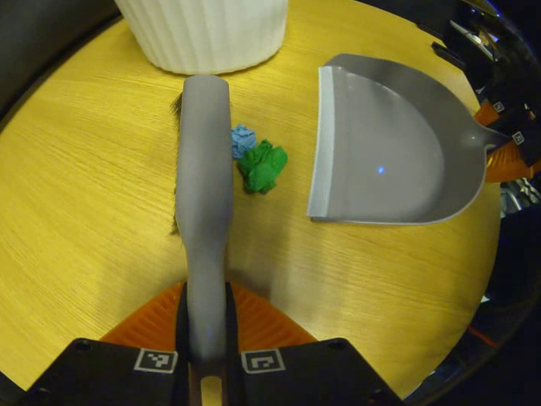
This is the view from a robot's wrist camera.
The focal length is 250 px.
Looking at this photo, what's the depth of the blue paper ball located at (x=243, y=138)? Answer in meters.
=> Close to 0.180 meters.
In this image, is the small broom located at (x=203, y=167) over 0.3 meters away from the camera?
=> no
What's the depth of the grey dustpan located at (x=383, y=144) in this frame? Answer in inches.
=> Roughly 8.7 inches.
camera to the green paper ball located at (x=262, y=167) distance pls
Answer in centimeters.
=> Around 17.7 centimeters.
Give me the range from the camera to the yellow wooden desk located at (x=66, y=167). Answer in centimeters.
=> Roughly 16.6 centimeters.
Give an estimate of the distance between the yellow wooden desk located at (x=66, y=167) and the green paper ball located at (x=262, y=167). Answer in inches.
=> Somewhere around 7.3 inches.
